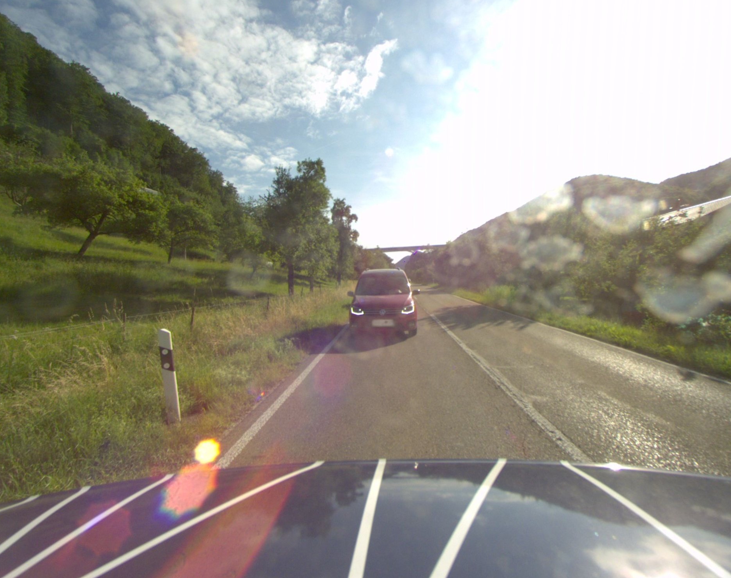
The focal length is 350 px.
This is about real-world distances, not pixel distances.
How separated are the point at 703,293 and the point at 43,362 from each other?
14.8 metres

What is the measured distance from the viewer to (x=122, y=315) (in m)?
14.0

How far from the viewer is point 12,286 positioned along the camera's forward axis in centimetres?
1477

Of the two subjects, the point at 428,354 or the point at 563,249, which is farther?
the point at 563,249

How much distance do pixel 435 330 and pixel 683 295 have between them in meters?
6.51

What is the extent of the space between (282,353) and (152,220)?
1979 centimetres

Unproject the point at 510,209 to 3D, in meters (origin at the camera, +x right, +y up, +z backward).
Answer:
(8.91, 4.81, -21.05)

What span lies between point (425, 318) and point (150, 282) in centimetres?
1383

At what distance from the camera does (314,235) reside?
20.3 metres

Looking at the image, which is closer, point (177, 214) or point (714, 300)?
point (714, 300)

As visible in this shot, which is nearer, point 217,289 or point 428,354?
point 428,354

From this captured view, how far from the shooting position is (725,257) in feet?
28.8

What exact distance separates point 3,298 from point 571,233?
24.2 m

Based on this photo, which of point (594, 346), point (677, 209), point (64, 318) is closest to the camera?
point (594, 346)

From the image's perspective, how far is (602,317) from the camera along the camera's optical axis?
2130 centimetres

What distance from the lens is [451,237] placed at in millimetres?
72292

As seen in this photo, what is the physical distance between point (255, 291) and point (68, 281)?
389 inches

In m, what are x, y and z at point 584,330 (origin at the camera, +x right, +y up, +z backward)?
(5.63, -1.06, -8.82)

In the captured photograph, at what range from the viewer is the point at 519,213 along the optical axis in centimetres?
2081

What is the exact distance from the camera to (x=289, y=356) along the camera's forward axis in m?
7.56

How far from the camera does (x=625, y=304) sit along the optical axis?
19031 millimetres

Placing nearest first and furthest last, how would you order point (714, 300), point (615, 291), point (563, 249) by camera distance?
point (714, 300) → point (563, 249) → point (615, 291)

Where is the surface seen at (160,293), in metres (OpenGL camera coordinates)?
(-10.18, -0.20, -18.31)
